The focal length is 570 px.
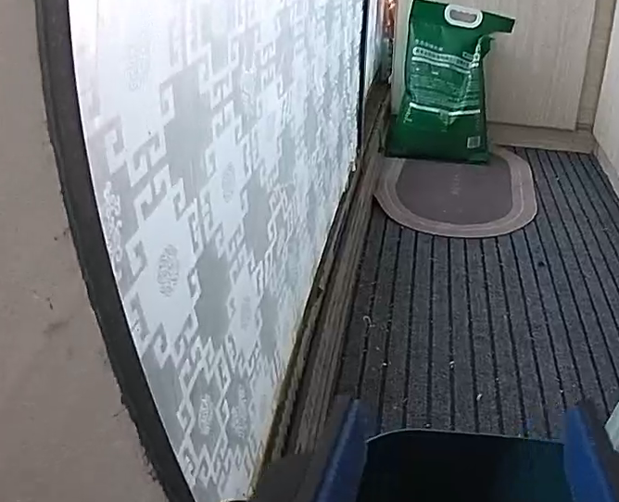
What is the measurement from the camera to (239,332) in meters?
0.454

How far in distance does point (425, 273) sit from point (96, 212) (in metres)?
0.851

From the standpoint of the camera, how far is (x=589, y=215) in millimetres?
1181

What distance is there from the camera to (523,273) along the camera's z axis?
100.4 centimetres

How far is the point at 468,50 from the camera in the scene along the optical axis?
1.353 m

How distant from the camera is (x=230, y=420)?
432mm

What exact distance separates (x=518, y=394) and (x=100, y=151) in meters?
0.691

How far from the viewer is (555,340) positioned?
33.16 inches

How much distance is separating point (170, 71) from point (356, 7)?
0.709m

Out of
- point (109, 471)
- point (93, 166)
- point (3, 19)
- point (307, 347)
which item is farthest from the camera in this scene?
point (307, 347)

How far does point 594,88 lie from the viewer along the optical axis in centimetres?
138.8

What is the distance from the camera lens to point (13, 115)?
0.122 meters

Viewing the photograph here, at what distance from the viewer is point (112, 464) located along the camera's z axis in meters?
0.175

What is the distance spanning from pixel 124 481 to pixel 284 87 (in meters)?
0.414

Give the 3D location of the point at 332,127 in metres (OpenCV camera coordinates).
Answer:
(0.029, -0.180, 0.822)

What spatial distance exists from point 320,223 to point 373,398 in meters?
0.255

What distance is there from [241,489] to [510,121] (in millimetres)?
1334

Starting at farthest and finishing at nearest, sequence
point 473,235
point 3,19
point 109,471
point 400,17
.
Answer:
point 400,17 → point 473,235 → point 109,471 → point 3,19

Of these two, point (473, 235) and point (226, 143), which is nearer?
point (226, 143)

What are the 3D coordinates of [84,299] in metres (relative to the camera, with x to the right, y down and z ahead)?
(-0.069, 0.014, 0.162)

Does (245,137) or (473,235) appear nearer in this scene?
(245,137)

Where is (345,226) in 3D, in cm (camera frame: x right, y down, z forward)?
(6.0, -4.1, 96.5)

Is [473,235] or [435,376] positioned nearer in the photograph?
[435,376]
